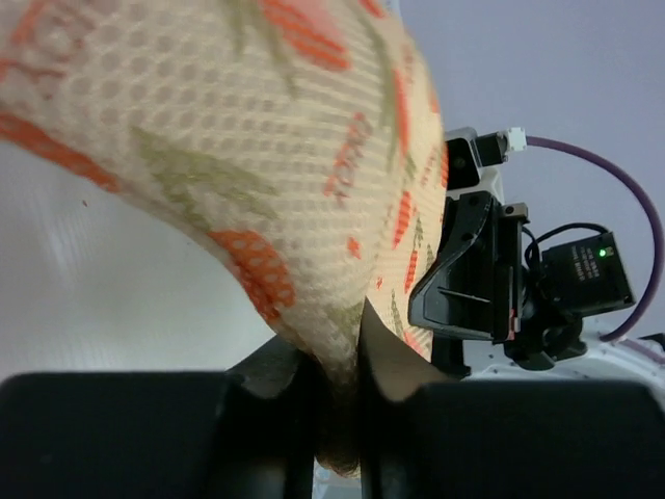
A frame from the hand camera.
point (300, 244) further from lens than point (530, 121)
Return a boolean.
false
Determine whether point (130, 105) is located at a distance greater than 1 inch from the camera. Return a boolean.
true
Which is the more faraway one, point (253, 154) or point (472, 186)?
point (472, 186)
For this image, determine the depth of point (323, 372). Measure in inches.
3.8
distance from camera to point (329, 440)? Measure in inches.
4.2
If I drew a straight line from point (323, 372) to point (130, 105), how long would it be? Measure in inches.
2.7
